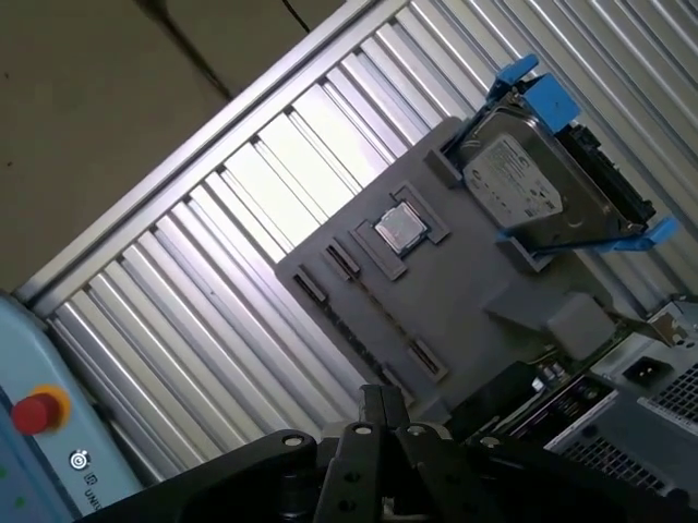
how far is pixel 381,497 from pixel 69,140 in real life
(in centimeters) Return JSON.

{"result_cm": 134.4}

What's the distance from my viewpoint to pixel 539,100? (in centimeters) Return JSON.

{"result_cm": 21.2}

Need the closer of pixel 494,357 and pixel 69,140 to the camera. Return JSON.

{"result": "pixel 494,357"}

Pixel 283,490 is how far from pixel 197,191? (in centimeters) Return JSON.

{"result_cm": 32.2}

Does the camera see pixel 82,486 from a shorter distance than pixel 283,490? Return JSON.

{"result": false}

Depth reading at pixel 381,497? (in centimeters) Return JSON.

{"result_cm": 8.1}

